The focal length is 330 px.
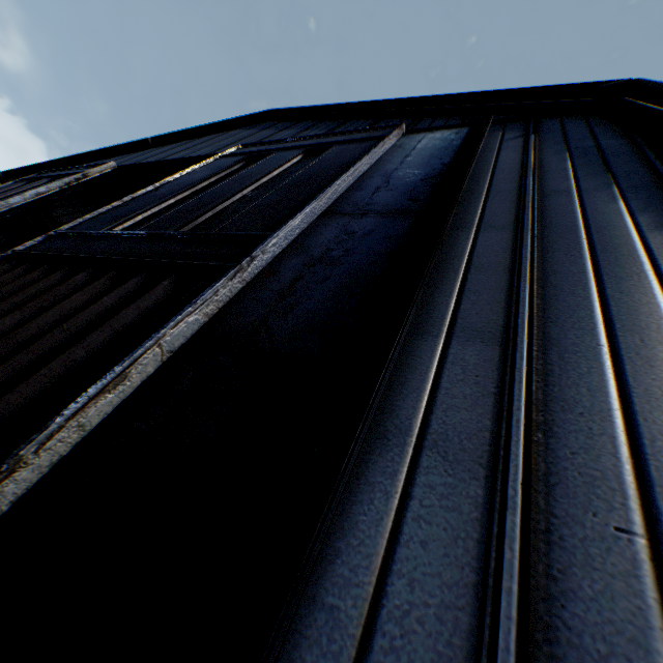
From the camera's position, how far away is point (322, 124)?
35.7 ft

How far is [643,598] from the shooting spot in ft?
3.75

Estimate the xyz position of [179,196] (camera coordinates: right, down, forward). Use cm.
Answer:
(-293, -261, 639)

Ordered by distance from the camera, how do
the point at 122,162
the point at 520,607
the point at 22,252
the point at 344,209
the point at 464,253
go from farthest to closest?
the point at 122,162, the point at 22,252, the point at 344,209, the point at 464,253, the point at 520,607

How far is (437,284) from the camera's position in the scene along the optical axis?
9.16 ft

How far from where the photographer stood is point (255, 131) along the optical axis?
42.1ft

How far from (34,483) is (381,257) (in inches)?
121

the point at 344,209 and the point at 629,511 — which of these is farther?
the point at 344,209

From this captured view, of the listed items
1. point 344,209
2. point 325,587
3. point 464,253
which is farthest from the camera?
point 344,209

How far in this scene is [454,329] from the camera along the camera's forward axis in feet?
7.66

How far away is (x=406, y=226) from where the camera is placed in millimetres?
3721

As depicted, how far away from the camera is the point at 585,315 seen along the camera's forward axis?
7.25 ft

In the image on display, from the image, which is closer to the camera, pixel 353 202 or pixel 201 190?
pixel 353 202

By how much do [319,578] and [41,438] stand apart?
5.90 feet

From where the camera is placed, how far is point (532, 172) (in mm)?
4320

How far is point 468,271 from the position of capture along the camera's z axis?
285 cm

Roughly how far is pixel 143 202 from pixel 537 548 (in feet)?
24.4

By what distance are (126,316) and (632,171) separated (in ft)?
18.4

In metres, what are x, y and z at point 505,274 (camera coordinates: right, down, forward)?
(1.43, -0.47, 2.73)

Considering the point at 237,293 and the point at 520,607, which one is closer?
the point at 520,607

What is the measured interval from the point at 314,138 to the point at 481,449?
8.58m

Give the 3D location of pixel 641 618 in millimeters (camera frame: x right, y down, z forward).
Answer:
(1036, 960, 1107)

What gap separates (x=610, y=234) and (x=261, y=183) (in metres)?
5.49
